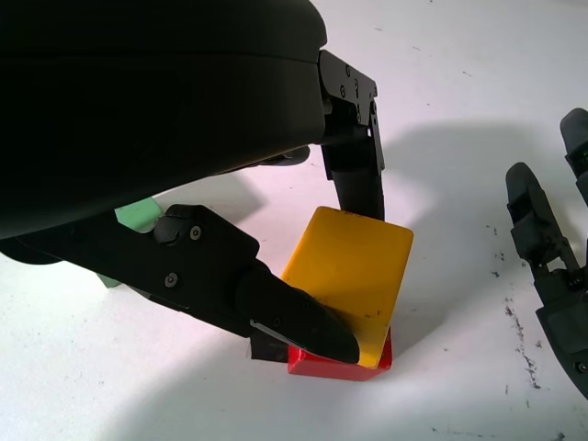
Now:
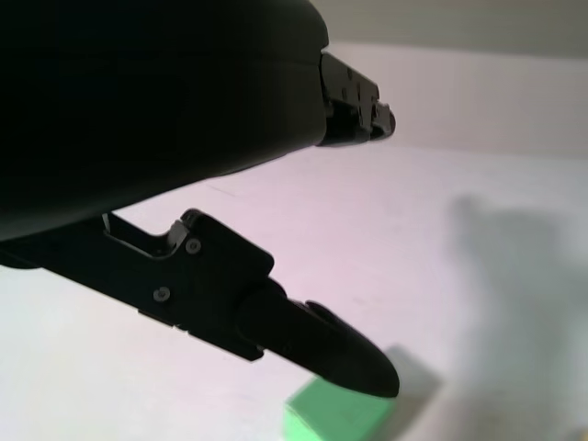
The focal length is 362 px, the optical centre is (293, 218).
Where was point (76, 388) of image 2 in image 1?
out of view
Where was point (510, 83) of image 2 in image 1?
out of view
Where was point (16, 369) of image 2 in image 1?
out of view
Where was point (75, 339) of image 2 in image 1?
out of view
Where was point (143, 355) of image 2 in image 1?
out of view
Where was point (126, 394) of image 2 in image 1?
out of view
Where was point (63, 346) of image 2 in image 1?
out of view
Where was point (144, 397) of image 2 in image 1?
out of view
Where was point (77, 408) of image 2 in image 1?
out of view
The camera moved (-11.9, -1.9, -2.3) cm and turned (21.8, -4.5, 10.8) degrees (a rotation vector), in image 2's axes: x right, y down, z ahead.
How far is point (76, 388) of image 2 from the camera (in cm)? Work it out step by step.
Same point in image 1: out of view, so can't triangulate
Depth ~ 28.4 cm
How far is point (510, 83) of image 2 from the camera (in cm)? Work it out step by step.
Same point in image 1: out of view, so can't triangulate
Depth ~ 47.9 cm
